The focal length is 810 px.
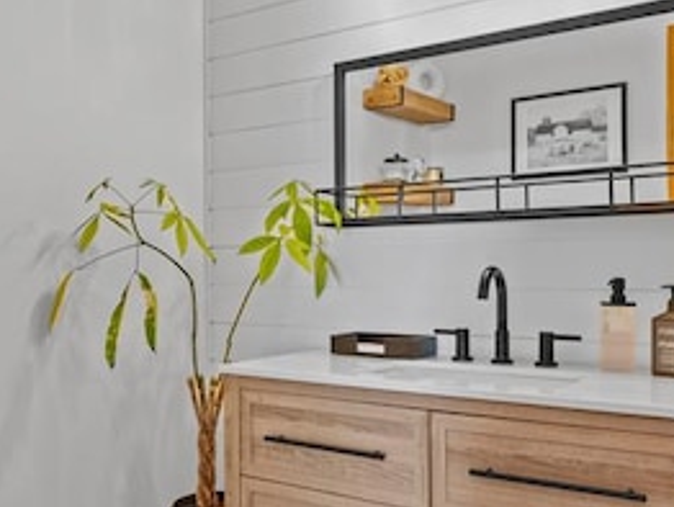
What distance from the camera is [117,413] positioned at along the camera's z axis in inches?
99.2

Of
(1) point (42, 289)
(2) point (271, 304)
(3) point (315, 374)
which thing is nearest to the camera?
(3) point (315, 374)

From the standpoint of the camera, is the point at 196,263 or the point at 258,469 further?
the point at 196,263

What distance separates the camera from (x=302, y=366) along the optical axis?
212cm

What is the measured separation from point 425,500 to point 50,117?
1505mm

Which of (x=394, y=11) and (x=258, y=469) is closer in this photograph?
(x=258, y=469)

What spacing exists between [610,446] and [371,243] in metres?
1.11

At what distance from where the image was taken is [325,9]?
263cm

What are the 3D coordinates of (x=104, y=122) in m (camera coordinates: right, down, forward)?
(-0.73, -0.40, 2.50)

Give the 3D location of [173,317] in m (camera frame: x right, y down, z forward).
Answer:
(-0.57, 0.23, 2.75)

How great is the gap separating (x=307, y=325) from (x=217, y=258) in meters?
0.45

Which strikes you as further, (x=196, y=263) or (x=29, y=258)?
(x=196, y=263)

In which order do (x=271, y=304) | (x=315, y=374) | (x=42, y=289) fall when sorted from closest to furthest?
(x=315, y=374)
(x=42, y=289)
(x=271, y=304)

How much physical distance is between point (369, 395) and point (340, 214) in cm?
82

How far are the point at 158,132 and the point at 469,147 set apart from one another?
105 centimetres

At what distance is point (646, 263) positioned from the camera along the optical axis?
207 centimetres

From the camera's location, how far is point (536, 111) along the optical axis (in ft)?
7.27

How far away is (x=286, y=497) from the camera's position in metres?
1.97

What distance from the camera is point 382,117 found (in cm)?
249

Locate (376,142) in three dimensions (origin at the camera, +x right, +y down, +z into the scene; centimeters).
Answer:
(11, -33, 250)

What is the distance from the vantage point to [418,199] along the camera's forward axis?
2.39 m

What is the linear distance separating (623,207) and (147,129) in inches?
58.7

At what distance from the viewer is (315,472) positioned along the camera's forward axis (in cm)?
192
